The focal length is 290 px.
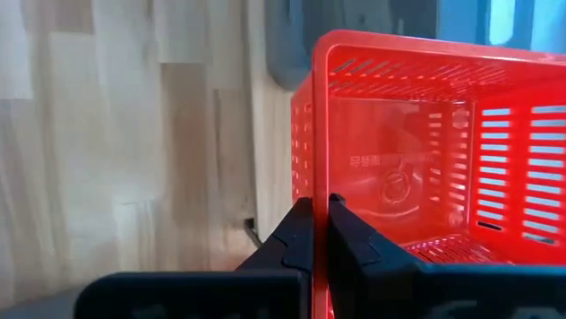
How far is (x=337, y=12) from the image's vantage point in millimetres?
292

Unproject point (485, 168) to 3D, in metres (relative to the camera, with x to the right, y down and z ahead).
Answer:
(0.150, 0.007, 0.210)

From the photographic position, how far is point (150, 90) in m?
0.25

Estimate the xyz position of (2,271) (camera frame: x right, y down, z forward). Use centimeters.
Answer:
(-21.6, 8.6, 22.5)

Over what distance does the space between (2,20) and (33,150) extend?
3.65 inches

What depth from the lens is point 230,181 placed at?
0.928 feet

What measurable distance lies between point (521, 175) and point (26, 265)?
1.224ft

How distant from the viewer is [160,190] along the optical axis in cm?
26.0

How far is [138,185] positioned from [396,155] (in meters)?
0.21

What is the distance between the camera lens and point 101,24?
228 mm

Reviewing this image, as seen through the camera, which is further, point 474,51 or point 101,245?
point 101,245

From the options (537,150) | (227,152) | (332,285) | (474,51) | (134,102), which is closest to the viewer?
(332,285)

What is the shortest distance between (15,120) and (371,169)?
260 millimetres

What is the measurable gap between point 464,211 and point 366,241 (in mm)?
189

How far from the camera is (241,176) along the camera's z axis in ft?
0.94

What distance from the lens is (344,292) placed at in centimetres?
7.2

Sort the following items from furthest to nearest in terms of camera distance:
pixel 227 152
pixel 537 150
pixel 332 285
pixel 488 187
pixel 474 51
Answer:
pixel 227 152 → pixel 488 187 → pixel 537 150 → pixel 474 51 → pixel 332 285

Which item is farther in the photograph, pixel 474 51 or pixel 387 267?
pixel 474 51

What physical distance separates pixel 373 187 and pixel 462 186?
79 millimetres

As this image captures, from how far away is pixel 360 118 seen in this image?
18.6 cm

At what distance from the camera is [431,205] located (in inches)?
8.24

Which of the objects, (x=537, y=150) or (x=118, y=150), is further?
(x=118, y=150)

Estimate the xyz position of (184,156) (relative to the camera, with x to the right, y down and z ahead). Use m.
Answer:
(-0.089, -0.003, 0.264)
